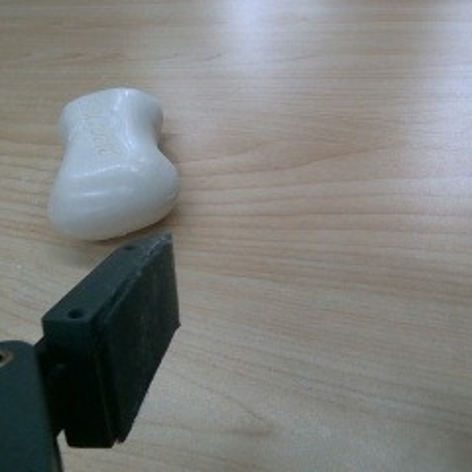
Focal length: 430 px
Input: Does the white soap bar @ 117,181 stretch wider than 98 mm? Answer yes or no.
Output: no
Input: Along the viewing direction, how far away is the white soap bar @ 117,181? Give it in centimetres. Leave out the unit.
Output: 16
